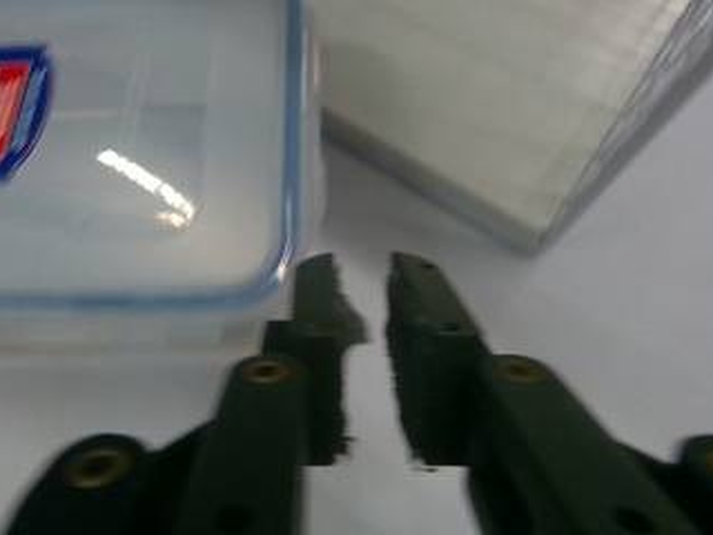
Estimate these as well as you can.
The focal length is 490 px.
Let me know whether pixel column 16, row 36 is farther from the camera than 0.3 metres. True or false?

False

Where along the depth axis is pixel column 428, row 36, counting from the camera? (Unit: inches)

8.9 inches

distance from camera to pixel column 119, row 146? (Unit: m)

0.141 metres

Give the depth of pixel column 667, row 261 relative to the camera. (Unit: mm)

199 millimetres

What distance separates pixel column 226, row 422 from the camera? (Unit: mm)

60 millimetres

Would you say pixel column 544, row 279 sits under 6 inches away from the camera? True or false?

False

